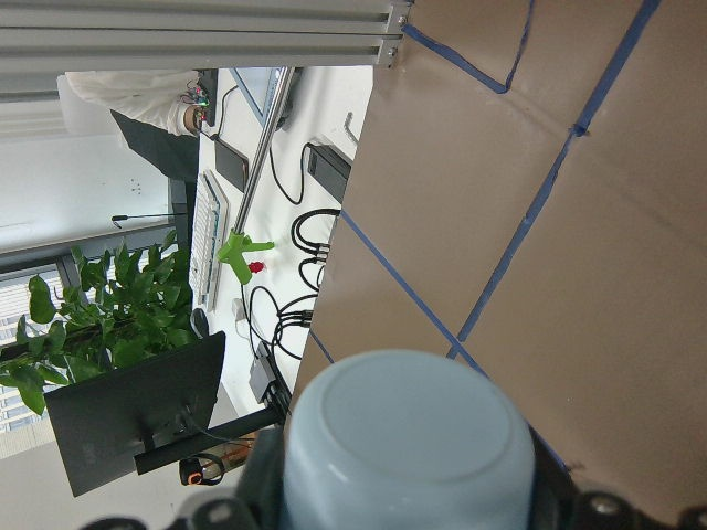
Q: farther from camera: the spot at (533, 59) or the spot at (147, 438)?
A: spot at (147, 438)
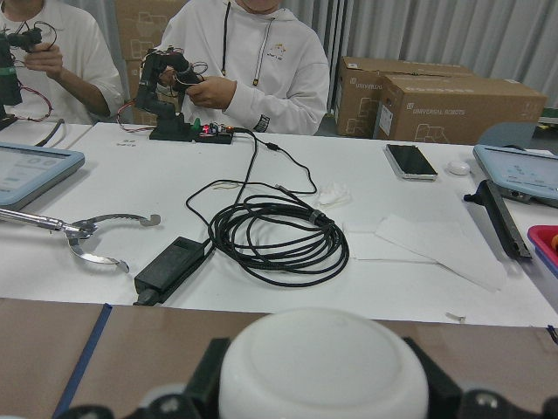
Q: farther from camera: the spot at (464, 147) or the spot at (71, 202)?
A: spot at (464, 147)
